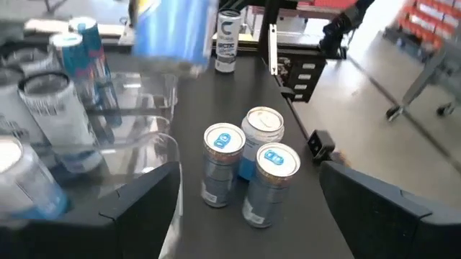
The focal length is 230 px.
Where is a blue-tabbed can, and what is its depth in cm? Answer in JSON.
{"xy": [175, 21], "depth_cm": 11.0}
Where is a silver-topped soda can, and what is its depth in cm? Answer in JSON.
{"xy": [223, 137], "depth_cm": 29.2}
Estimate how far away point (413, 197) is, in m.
0.069
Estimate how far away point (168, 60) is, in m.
0.114
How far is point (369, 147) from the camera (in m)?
1.764
